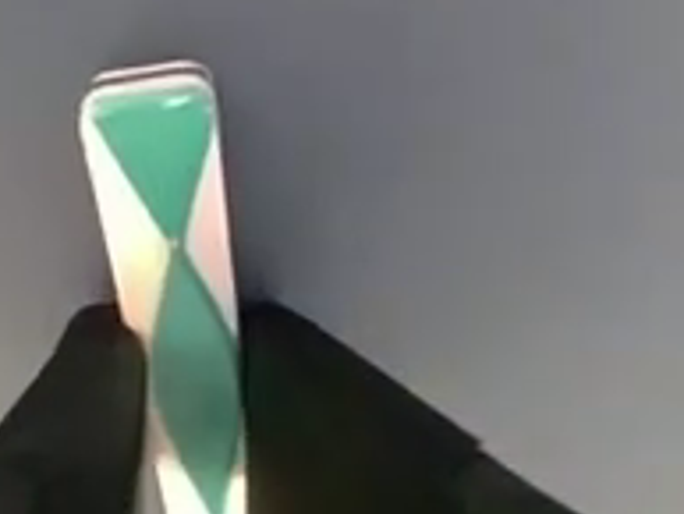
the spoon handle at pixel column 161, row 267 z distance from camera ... 88 millimeters
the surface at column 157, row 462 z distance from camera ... 95 millimeters
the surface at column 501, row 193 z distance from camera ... 94 millimeters
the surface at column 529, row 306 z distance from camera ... 100 millimeters
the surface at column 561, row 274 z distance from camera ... 98 millimeters
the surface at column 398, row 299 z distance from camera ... 98 millimeters
